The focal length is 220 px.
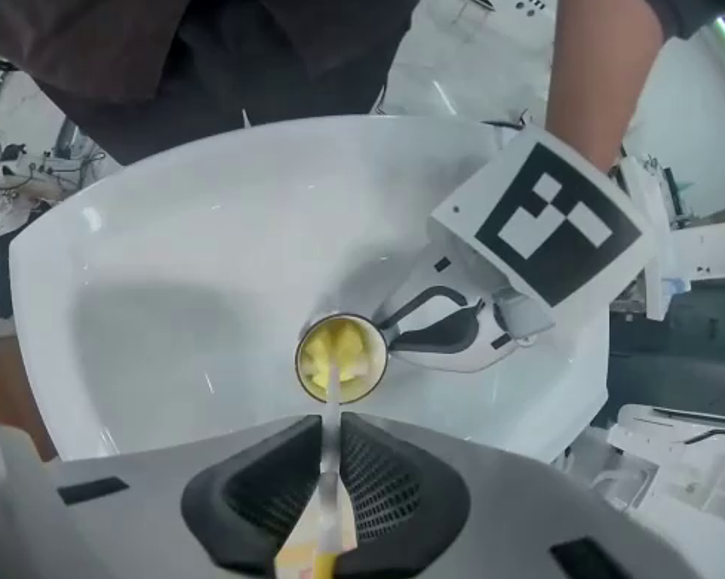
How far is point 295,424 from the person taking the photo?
8.7 cm

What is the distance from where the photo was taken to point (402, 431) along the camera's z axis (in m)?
0.08

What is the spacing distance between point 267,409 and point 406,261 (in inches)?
8.71

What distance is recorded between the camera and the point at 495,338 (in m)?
0.15

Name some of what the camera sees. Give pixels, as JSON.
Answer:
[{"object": "cup", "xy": [340, 360]}]

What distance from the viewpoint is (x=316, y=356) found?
0.565ft

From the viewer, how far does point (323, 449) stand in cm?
9.2

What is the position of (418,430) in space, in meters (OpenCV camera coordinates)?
(0.024, 0.057, 0.081)

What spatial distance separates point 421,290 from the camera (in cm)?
17.4

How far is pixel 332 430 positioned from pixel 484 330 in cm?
12.5

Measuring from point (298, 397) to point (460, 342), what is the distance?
17.1 cm

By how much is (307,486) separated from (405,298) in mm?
146

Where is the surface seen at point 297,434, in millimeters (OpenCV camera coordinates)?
(-26, 60, 78)

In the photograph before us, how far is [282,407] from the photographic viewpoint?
0.21 metres

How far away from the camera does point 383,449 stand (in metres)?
0.07
